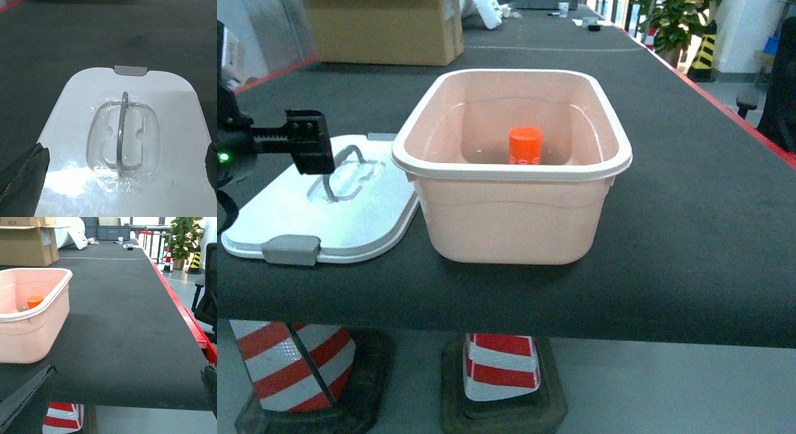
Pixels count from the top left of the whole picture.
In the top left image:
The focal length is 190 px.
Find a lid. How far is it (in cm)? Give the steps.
Position in the image: (175, 133)
Edge pixels: (39, 142), (210, 142)
Apparent size = 210 - 39 = 171 px
Real size ≈ 21.6 cm
Distance from the camera = focal length × real size / apparent size = 190 × 21.6 / 171 = 24.0 cm
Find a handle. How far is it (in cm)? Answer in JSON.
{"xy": [120, 130], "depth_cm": 22.1}
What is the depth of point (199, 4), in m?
0.820
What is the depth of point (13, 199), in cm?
7.1
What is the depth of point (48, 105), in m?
0.348
